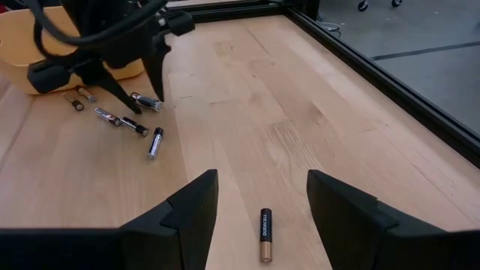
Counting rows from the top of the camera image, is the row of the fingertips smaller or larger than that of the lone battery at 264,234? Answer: smaller
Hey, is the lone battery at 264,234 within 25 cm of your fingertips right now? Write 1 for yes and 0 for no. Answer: 1
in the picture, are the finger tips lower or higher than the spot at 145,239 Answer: higher
